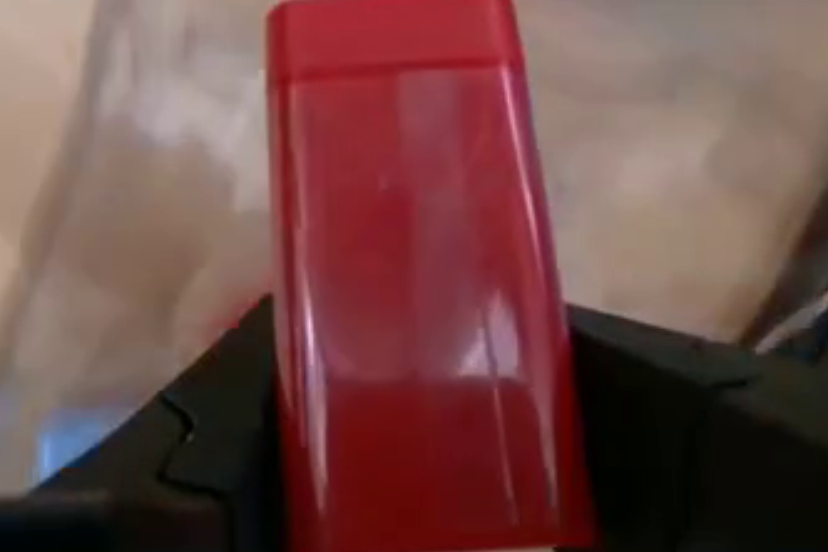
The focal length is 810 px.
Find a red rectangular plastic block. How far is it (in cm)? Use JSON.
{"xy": [433, 468], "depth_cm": 7.6}
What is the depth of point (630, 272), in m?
0.29
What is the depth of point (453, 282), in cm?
7.9
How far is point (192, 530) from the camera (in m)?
0.05
